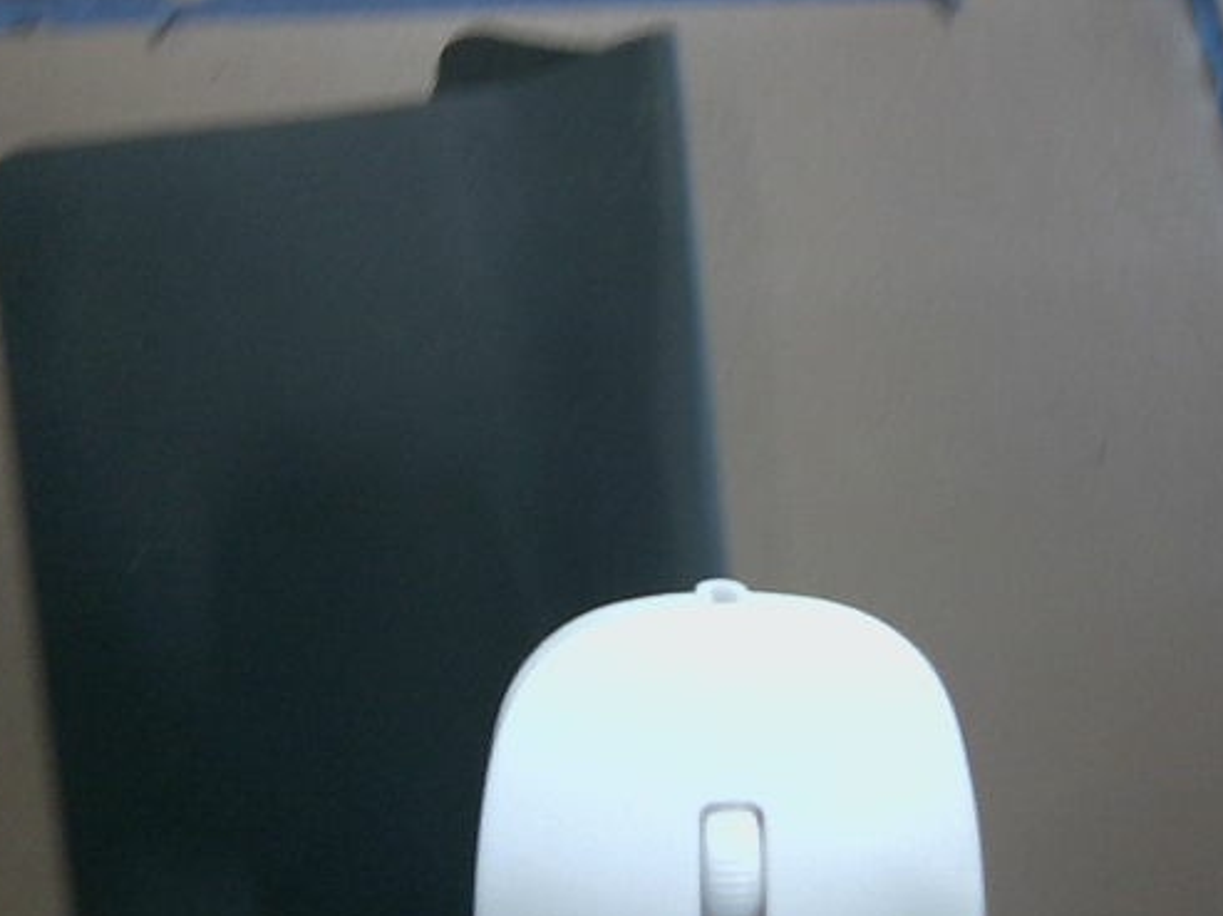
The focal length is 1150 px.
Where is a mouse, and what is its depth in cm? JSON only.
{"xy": [725, 795], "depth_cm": 12.2}
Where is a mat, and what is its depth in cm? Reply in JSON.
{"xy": [341, 544], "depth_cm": 21.8}
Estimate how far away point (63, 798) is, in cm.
19.8
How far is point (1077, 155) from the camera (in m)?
0.292
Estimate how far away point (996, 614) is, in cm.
25.2
